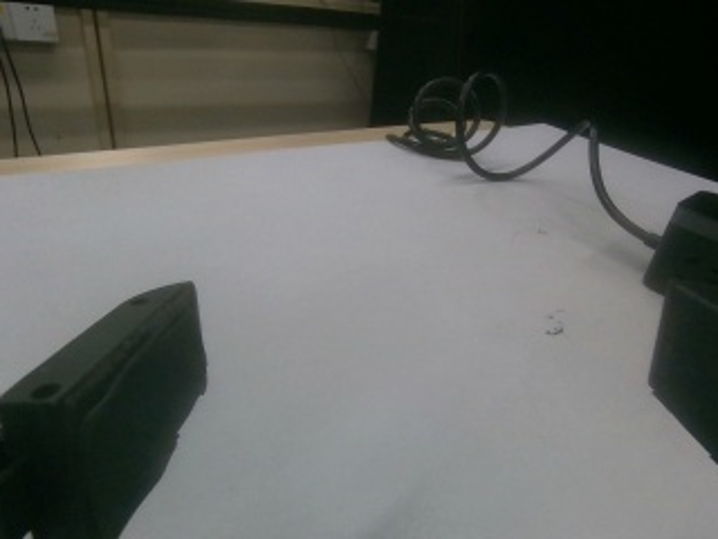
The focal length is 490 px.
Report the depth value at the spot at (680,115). 76 centimetres
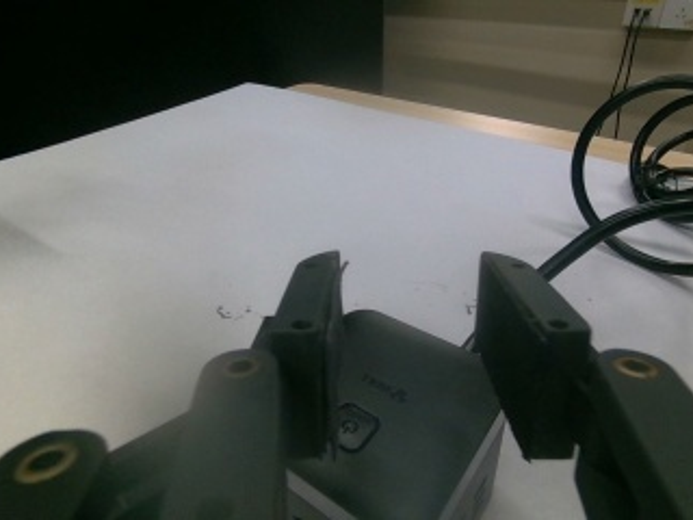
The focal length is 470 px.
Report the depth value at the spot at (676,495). 4 centimetres
